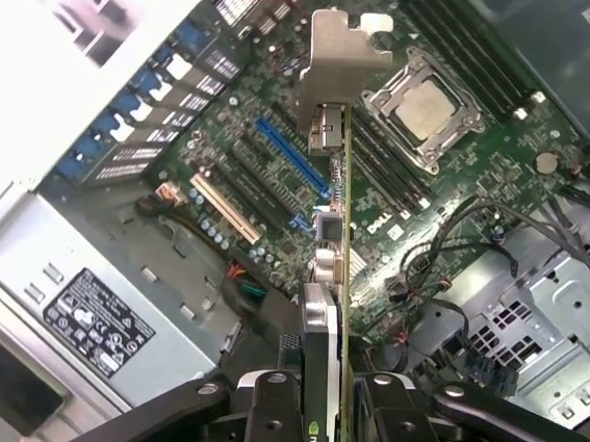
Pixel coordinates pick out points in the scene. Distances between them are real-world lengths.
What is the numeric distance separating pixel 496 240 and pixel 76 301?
35.1cm

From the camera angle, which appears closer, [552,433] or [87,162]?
[552,433]

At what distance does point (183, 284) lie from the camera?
0.322 meters

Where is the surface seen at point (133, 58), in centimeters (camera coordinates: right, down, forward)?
(-9.4, -9.5, 23.9)

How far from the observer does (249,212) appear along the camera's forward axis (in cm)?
40.2

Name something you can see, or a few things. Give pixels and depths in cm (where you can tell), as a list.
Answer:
- processor socket (427, 105): 36.7 cm
- motherboard (460, 195): 38.5 cm
- gpu (331, 278)

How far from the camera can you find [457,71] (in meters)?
0.364

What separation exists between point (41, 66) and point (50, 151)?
0.703ft

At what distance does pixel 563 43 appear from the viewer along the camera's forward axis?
0.975ft

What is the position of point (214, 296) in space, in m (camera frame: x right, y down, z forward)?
(-0.067, 0.064, 0.345)

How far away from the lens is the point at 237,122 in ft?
1.277

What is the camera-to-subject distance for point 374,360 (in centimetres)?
41.8

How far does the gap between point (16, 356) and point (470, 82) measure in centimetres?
54.8

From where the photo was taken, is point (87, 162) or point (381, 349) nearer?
point (87, 162)

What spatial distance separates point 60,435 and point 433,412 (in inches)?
20.12

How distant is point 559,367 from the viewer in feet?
1.066

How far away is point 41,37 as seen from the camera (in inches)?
15.82

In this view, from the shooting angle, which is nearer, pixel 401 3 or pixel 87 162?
pixel 87 162
